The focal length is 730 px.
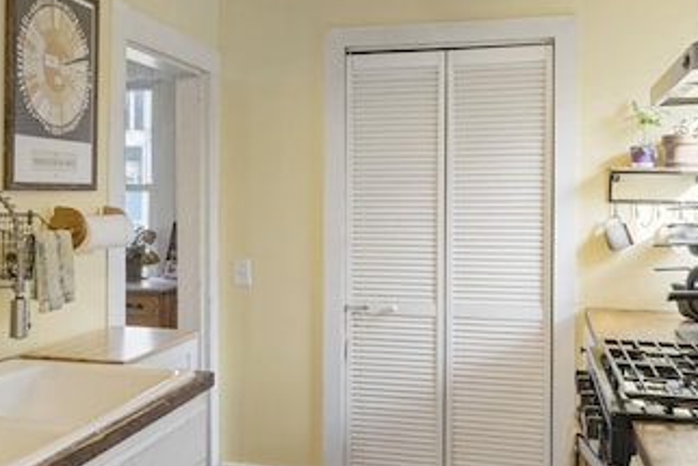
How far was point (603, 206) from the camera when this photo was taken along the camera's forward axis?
3180 mm

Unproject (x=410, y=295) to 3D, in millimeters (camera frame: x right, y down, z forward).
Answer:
(283, 286, 3408)

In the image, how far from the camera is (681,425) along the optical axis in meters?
1.58

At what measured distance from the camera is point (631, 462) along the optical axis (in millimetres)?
1663

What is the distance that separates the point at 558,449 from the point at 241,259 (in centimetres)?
169

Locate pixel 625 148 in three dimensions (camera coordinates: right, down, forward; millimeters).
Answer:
(1188, -369, 3147)

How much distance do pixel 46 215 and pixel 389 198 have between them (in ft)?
5.33

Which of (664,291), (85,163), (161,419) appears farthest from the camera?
(664,291)

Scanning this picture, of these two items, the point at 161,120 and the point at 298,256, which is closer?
the point at 298,256

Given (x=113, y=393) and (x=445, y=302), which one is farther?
(x=445, y=302)

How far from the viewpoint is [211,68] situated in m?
3.43

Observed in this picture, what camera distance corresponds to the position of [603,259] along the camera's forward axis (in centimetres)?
318

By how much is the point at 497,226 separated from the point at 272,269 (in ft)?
3.59

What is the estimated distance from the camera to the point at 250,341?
3.61 m

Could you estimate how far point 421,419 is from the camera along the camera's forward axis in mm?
3425

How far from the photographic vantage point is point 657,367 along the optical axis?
6.63 ft

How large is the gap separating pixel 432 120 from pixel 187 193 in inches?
48.4

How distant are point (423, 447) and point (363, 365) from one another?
460mm

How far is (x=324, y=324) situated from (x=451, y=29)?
1493 millimetres

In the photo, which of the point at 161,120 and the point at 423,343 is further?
the point at 161,120

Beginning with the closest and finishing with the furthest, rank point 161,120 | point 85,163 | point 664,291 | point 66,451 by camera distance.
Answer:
point 66,451 < point 85,163 < point 664,291 < point 161,120

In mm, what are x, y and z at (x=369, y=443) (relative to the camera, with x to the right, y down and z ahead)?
(93, 980, 3493)

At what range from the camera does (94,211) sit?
2.51 metres
